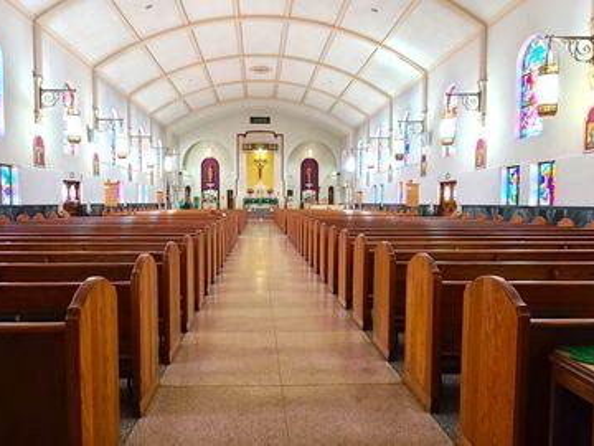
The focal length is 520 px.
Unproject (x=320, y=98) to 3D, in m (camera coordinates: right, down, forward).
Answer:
(1.01, -5.39, 22.67)

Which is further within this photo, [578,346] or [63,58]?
[63,58]

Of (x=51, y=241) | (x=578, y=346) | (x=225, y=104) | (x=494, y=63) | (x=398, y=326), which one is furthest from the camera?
(x=225, y=104)

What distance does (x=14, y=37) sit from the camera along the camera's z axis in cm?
988

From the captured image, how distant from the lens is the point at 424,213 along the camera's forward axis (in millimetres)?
14870

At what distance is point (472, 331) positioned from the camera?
2.10 metres

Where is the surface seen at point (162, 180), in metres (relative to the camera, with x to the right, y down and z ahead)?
(-6.54, -2.04, 25.01)

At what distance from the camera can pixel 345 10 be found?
12720 mm

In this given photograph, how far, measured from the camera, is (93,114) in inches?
569

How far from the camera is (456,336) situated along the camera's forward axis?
282 cm

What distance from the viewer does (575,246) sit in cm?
444

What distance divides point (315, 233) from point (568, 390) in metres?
5.88

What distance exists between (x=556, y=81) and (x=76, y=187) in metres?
11.2

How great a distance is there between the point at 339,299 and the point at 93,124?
455 inches

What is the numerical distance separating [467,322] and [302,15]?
12.8 m

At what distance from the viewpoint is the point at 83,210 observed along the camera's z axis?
43.9 ft

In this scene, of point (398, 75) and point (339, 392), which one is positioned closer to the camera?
point (339, 392)

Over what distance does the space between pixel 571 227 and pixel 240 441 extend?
6643mm

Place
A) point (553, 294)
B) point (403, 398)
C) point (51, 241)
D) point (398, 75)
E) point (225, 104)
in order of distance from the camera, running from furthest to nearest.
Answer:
point (225, 104)
point (398, 75)
point (51, 241)
point (403, 398)
point (553, 294)

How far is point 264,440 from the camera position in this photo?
7.56 ft

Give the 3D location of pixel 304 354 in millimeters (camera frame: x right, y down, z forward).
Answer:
(47, 890, 3543)

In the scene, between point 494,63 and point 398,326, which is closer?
point 398,326

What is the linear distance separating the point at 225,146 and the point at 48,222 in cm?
1985
